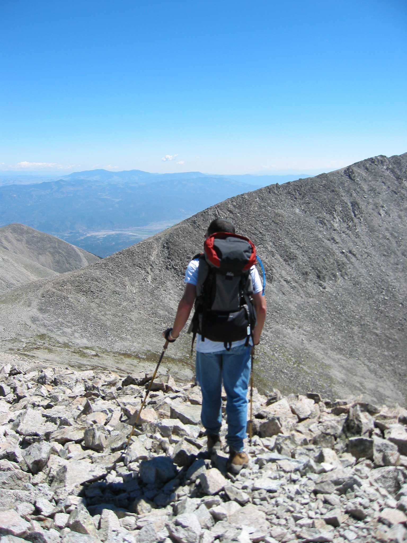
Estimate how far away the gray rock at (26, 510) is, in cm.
503.1
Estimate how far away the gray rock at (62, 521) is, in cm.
492.6
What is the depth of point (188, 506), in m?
5.180
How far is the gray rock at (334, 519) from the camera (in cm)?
468.0
